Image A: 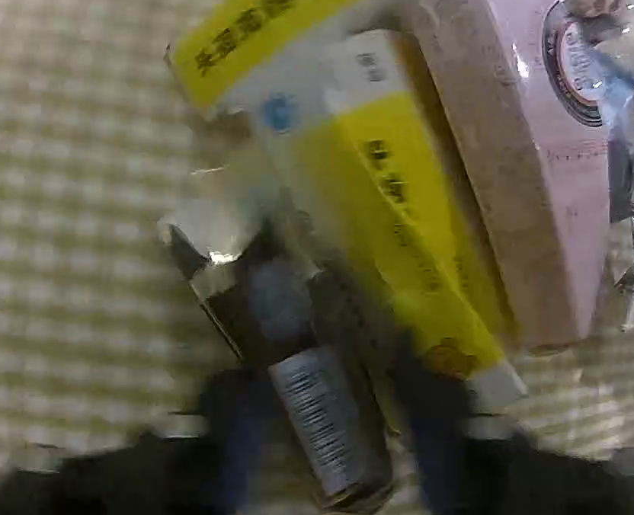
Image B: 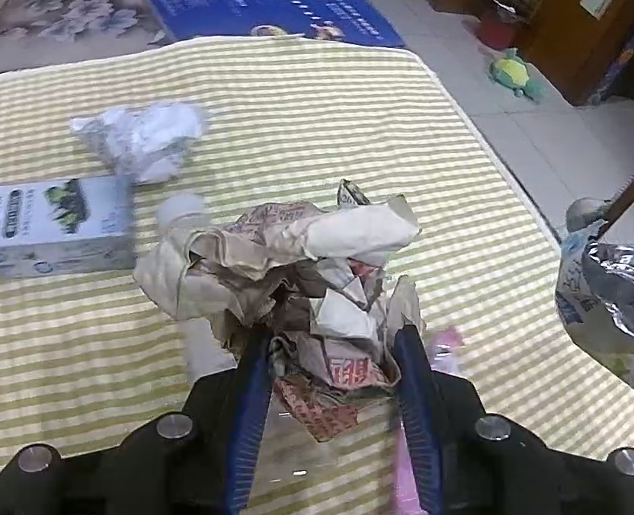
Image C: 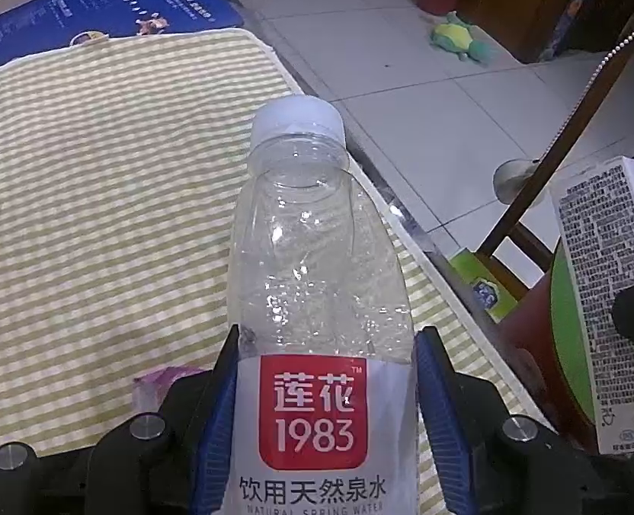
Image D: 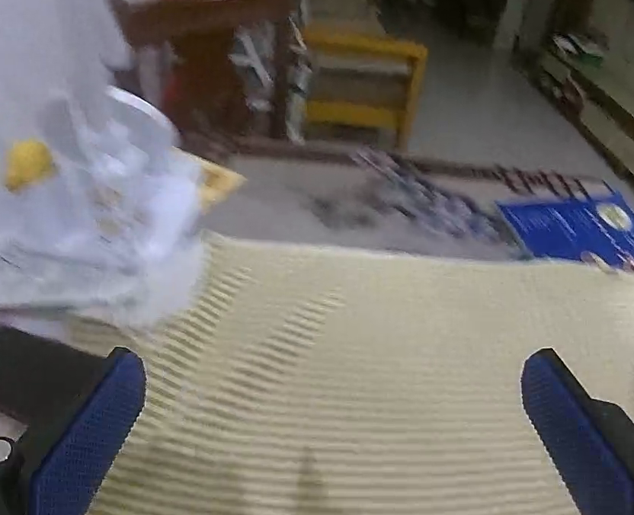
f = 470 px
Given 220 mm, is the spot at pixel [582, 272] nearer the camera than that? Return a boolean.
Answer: False
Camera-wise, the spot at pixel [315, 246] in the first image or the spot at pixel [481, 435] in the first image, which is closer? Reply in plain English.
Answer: The spot at pixel [481, 435] in the first image is nearer the lens.
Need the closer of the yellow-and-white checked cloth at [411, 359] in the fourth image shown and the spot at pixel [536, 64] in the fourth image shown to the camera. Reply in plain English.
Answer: The yellow-and-white checked cloth at [411, 359] in the fourth image shown is nearer the lens.
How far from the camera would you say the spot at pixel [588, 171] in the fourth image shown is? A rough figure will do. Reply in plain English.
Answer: Approximately 2446 mm.
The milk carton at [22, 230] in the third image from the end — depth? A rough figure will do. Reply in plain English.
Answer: Somewhere near 230 mm.
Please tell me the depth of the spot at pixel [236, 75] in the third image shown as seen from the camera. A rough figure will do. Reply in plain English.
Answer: About 391 mm from the camera.
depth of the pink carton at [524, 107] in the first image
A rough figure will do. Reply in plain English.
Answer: I'd say 95 mm.
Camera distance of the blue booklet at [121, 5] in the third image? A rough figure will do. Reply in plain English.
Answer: 418 mm, roughly.
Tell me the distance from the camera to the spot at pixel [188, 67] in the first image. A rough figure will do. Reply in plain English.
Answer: I'd say 116 mm.
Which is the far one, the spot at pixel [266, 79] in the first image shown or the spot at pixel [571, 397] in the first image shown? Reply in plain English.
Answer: The spot at pixel [571, 397] in the first image shown, by depth.
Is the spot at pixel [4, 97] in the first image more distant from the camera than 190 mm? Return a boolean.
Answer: False
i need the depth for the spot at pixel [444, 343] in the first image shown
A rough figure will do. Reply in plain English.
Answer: Depth: 107 mm.
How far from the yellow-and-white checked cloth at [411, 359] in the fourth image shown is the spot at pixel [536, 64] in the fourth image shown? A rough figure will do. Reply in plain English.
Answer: approx 4184 mm
